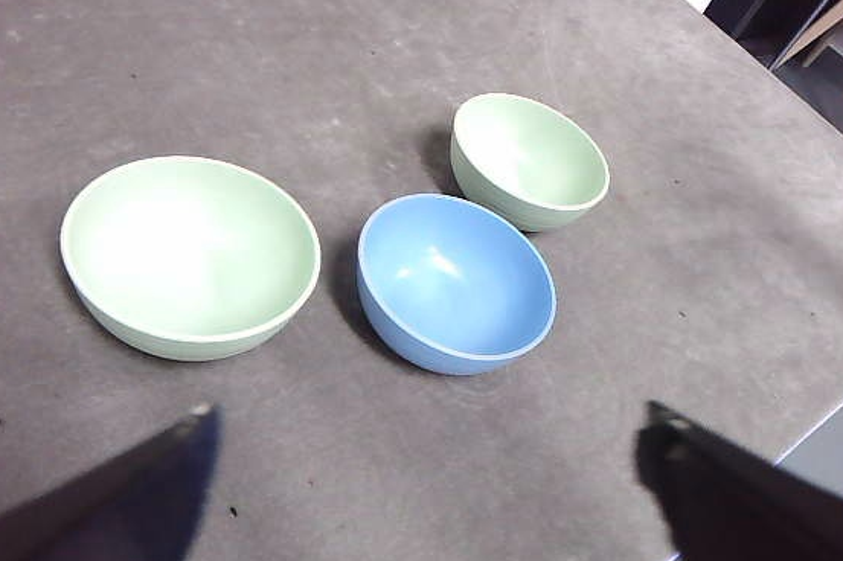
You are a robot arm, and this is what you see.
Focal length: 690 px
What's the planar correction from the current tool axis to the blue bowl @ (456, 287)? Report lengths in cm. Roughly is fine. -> You'd move 2 cm to the right and 11 cm down.
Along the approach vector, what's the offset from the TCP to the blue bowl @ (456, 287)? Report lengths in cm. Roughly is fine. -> 36 cm in the pointing direction.
